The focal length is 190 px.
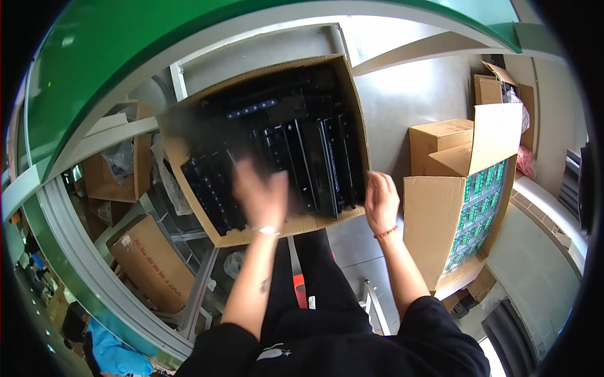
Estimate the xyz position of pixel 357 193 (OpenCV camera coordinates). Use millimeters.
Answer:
(152, 7, 494)

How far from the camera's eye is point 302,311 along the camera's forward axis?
0.46 metres

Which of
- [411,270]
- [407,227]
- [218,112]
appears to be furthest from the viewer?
[407,227]

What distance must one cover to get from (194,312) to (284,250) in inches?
16.88

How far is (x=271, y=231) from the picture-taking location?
0.34m

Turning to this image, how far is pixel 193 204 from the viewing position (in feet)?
1.52

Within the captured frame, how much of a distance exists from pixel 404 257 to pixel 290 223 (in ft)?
1.07

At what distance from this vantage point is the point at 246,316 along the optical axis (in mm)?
275

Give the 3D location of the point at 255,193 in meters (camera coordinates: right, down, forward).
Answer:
(-0.082, 0.006, 0.351)

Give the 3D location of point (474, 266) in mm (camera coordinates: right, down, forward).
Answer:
(1160, 506, 803)

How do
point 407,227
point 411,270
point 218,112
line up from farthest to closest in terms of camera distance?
point 407,227 > point 218,112 > point 411,270

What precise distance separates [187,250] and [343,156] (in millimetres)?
1105

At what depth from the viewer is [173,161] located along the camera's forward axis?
413mm

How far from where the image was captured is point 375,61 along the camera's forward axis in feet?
1.52

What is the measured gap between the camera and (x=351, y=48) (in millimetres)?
625

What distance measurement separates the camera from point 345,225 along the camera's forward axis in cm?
117.4

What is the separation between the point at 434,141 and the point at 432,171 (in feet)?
0.45

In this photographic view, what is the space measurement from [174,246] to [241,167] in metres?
0.85

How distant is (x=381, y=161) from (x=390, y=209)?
0.69 m

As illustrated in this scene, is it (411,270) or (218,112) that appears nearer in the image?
(411,270)

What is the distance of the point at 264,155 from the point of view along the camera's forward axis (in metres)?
0.49
